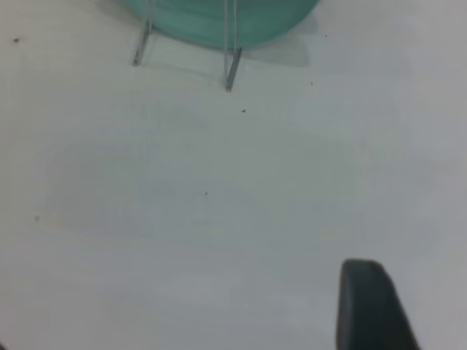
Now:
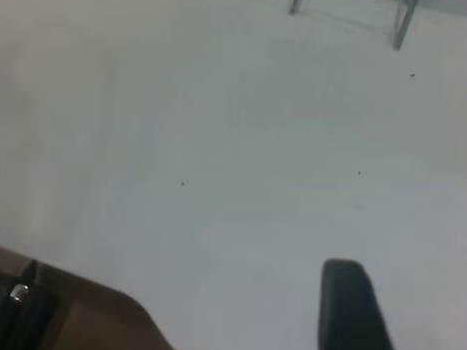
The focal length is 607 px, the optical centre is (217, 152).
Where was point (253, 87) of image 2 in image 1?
[104, 128]
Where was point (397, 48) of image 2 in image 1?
[229, 90]
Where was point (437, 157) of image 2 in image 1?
[272, 177]
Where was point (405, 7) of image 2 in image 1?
[231, 57]
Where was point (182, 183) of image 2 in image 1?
[37, 219]
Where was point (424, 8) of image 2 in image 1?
[248, 59]
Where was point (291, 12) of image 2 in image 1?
[133, 64]
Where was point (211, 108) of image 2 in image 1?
[64, 149]
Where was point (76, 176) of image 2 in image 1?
out of view
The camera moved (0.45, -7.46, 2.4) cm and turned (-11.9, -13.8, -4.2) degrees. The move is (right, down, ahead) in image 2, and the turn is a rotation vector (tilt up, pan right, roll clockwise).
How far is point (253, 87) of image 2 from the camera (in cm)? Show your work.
In image 1: (104, 128)
Lens distortion: small
With the camera's turn undone = (104, 128) rotated by (11.9, 13.8, 4.2) degrees = (258, -3)
Disparity in y = -3 - 87 = -90 px
Pixels from centre = -3 - 152 = -155 px
Depth = (focal length * move down - pixels from centre * move ahead) / disparity = (607 * (-7.46) - (-155) * 2.4) / (-90) = (-4528.22 - (-372)) / (-90) = -4156.22 / (-90) = 46.2 cm
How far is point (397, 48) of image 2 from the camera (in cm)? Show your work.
In image 1: (229, 90)
Lens distortion: small
With the camera's turn undone = (229, 90) rotated by (11.9, 13.8, 4.2) degrees = (393, -41)
Disparity in y = -41 - 48 = -89 px
Pixels from centre = -41 - 152 = -193 px
Depth = (focal length * move down - pixels from centre * move ahead) / disparity = (607 * (-7.46) - (-193) * 2.4) / (-89) = (-4528.22 - (-463.2)) / (-89) = -4065.02 / (-89) = 45.7 cm
